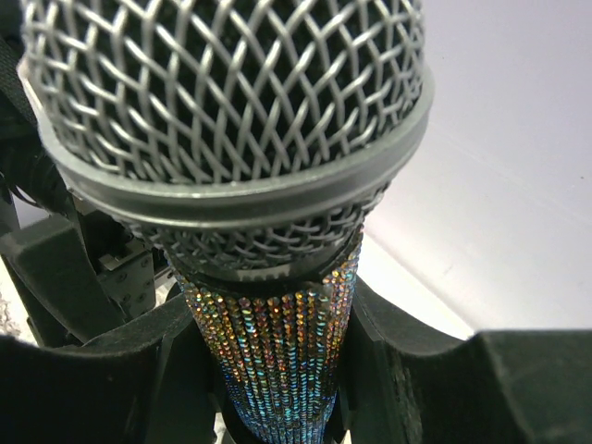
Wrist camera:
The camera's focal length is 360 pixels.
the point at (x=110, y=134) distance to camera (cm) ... 5
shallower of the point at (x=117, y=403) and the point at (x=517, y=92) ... point at (x=117, y=403)
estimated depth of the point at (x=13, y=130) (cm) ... 18
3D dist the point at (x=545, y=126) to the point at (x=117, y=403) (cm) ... 37
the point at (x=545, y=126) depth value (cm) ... 31
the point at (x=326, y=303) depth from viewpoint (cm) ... 7
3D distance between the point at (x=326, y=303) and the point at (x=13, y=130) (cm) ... 19
